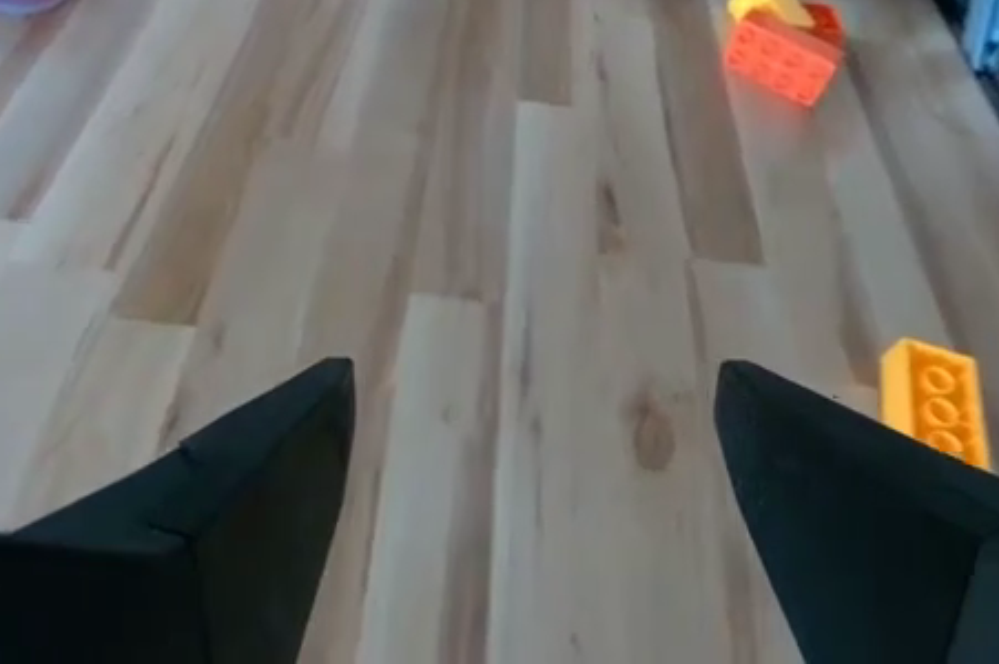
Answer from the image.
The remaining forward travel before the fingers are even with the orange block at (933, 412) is 17.1 centimetres.
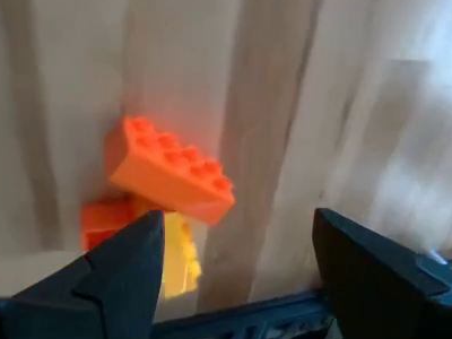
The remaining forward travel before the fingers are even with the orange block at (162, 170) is 5.3 centimetres.
